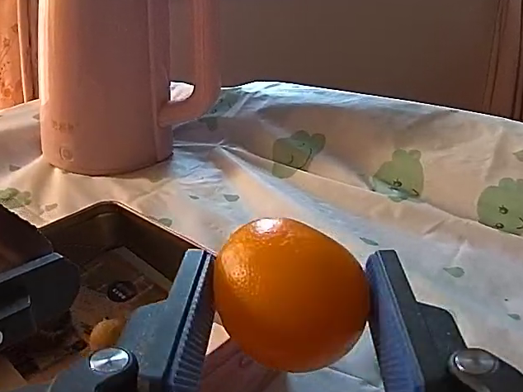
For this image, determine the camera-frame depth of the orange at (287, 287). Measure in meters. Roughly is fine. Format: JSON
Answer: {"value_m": 0.10}
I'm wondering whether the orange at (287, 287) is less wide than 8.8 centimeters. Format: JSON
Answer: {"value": true}
